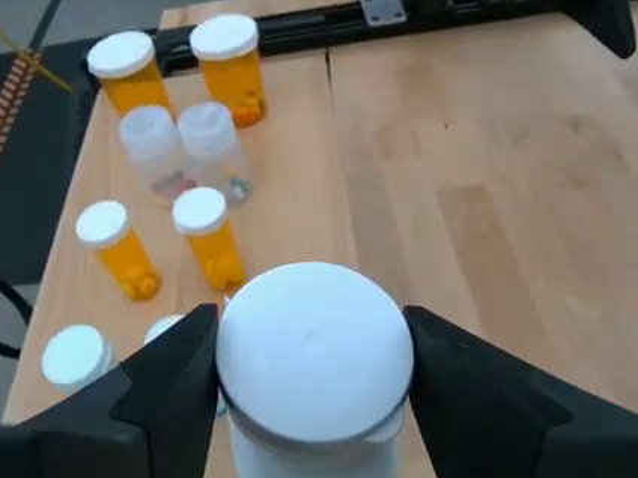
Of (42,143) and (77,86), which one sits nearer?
(42,143)

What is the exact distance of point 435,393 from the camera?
0.290ft

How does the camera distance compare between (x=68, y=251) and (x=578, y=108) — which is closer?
(x=68, y=251)

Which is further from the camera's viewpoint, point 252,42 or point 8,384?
point 8,384

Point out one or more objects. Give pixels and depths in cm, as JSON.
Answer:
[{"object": "white bottle", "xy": [313, 349], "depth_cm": 9.5}]

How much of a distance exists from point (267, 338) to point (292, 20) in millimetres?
692

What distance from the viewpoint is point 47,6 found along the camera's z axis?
2.641 m

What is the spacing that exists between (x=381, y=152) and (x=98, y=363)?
41.5 cm

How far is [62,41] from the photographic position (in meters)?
2.391

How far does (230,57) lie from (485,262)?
0.279 m

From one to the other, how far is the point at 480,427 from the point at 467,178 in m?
0.463

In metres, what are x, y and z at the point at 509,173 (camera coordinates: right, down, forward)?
(0.189, -0.065, 0.510)

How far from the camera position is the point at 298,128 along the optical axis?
35.3cm

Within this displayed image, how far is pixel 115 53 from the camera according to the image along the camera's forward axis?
0.317 m

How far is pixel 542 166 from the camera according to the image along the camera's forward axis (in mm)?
514

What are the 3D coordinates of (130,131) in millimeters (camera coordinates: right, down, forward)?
(-110, -63, 275)

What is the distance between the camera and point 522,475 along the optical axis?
0.211 ft

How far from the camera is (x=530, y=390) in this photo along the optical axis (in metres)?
0.070
